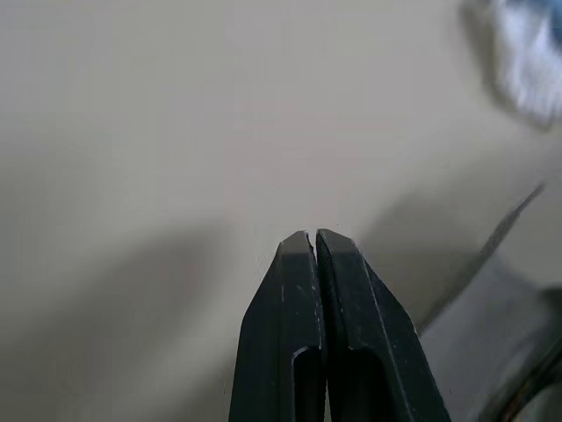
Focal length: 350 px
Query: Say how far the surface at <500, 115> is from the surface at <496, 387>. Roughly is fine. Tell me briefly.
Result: Somewhere around 16 centimeters.
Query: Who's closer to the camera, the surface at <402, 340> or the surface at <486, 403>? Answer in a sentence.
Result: That would be the surface at <402, 340>.
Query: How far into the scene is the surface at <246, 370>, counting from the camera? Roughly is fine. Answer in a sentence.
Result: The depth is 6 centimeters.
